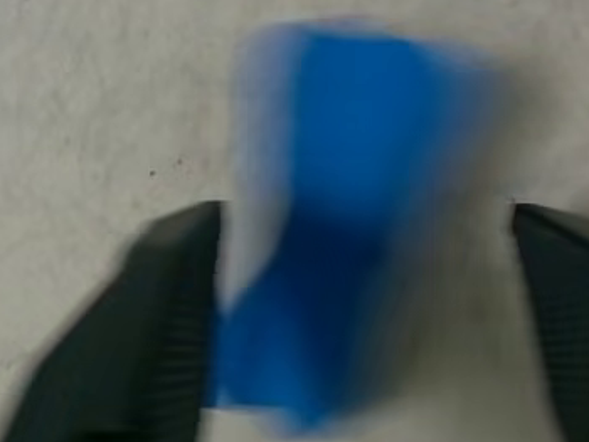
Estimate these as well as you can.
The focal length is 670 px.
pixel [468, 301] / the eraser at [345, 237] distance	2.2 cm
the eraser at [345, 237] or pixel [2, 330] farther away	pixel [2, 330]
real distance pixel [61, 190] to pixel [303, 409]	7.6 cm
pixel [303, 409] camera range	10.9 cm
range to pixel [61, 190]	14.8 cm
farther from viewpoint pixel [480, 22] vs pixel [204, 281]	pixel [480, 22]
